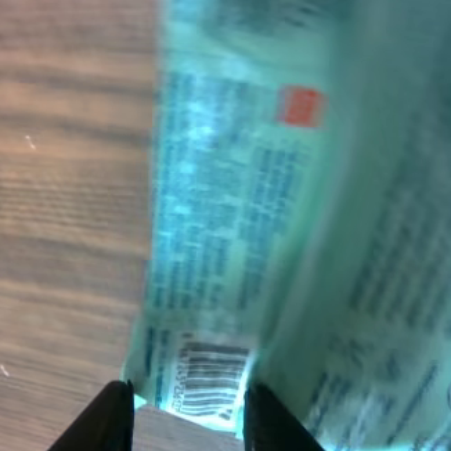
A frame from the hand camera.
Query: What would it take, sideways and vertically, for the arm to point at the teal packet seen at x=394, y=263?
A: left: 0.04 m and down: 0.03 m
B: left: 0.04 m and up: 0.03 m
C: right: 0.04 m and down: 0.03 m
D: right: 0.04 m and up: 0.03 m
Result: D
